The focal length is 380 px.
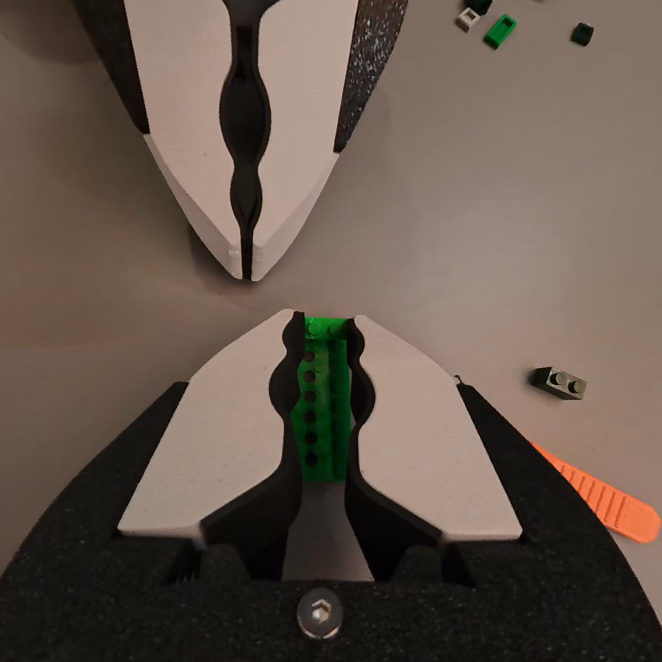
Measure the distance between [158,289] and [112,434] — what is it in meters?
0.06

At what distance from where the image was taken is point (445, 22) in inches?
7.63

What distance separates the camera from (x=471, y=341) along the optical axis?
0.17m

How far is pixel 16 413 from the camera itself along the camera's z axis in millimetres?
143

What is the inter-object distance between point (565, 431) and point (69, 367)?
8.01 inches

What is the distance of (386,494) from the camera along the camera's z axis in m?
0.07

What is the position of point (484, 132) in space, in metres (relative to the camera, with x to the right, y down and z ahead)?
(0.071, -0.090, 0.185)

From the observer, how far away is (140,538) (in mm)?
59

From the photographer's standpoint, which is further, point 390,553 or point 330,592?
point 390,553

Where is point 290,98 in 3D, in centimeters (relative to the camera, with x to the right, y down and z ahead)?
(-1.2, -6.9, 11.9)

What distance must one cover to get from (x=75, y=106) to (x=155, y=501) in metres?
0.18

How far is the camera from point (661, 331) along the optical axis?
174 mm

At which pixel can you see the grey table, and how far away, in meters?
(511,236), 0.176 meters

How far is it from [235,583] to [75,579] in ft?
0.08

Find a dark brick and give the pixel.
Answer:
(558, 383)

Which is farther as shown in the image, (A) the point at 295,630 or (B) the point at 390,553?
(B) the point at 390,553

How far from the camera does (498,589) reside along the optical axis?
0.178 feet

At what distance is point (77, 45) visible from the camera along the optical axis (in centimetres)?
17.4

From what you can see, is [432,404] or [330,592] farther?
[432,404]
